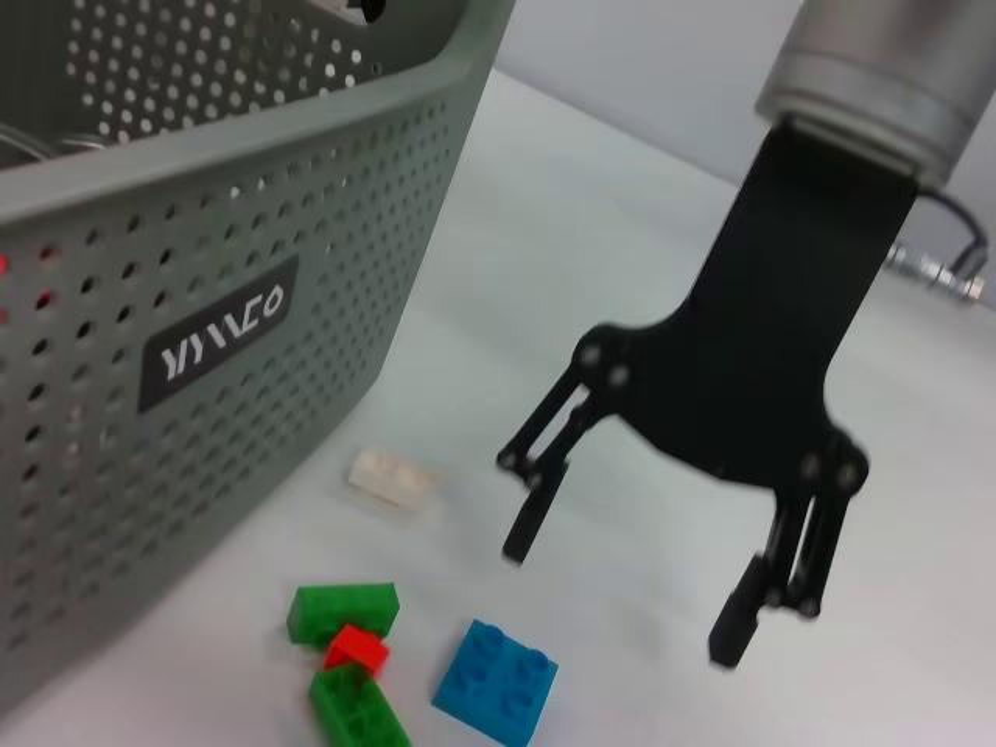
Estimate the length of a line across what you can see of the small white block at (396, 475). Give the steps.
Real size ≈ 1.8 cm
Edge pixels: (385, 503), (404, 459)
Apparent size = √((404 - 385)² + (503 - 459)²) = 48 px
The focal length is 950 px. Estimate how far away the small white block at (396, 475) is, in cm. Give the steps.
Depth = focal length · real size / apparent size = 950 · 1.8 / 48 = 35.6 cm
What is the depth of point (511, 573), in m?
0.34
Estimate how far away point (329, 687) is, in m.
0.27
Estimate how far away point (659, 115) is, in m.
0.83
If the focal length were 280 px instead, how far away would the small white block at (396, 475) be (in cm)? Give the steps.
Depth = focal length · real size / apparent size = 280 · 1.8 / 48 = 10.5 cm
